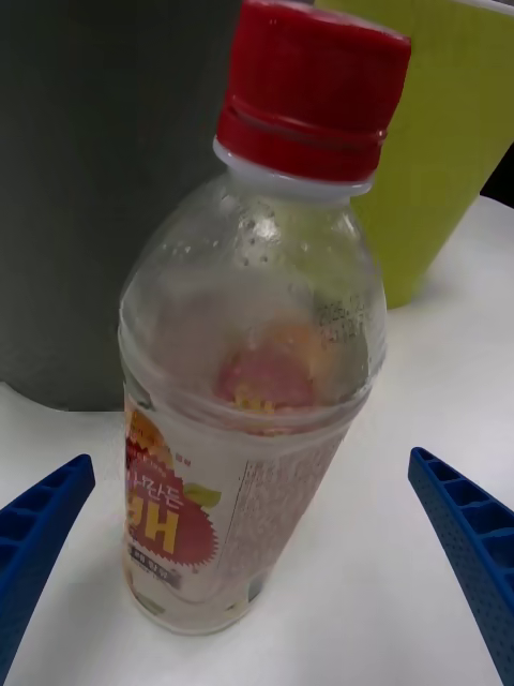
Give me the range from the camera to the plastic bottle at <252, 353>.
(A) 0.174 meters (B) 0.082 meters

(B) 0.082 meters

the camera and pixel <51, 84> less than 0.056 meters apart?
(A) Yes (B) No

(B) No

Which is more close to camera, the green bin at <439, 149> or the gray bin at <96, 181>?
(A) the gray bin (B) the green bin

(A) the gray bin

Would pixel <161, 592> be farther from the viewpoint than pixel <307, 94>?
(A) Yes (B) No

(A) Yes

Looking at this photo, what's the depth of pixel <27, 259>?
(A) 1.116 meters (B) 0.604 meters (C) 0.327 meters (D) 0.177 meters

(D) 0.177 meters

From the camera's point of view, is pixel <429, 95> or pixel <422, 227> farther away?
(A) pixel <422, 227> (B) pixel <429, 95>

(A) pixel <422, 227>

